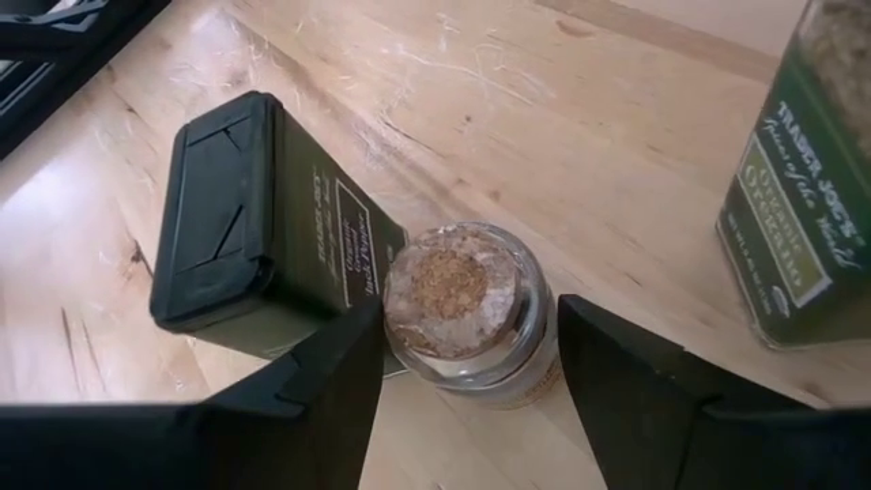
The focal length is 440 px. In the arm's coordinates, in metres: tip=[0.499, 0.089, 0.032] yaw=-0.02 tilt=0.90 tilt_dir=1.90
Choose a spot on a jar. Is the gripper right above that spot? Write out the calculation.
Jar: pixel (470, 308)
Spot straight below the gripper: (475, 320)
Error right in the image ≈ 0.004 m
Error up in the image ≈ -0.002 m
Image right, in the arm's axes = (cos(yaw), sin(yaw)) = (cos(-0.02), sin(-0.02)) = (1.000, -0.020)
Image up, in the arm's axes = (-sin(yaw), cos(yaw)) = (0.020, 1.000)
Move = error right × image right + error up × image up = 0.004 × (1.000, -0.020) + (-0.002) × (0.020, 1.000) = (0.004, -0.002) m
Goal = tip + move = (0.499, 0.089) + (0.004, -0.002) = (0.503, 0.087) m
Length of the move = √(0.004² + (-0.002)²) = 0.004 m
Lined up (within 0.02 m)? 0.004 < 0.02, so yes
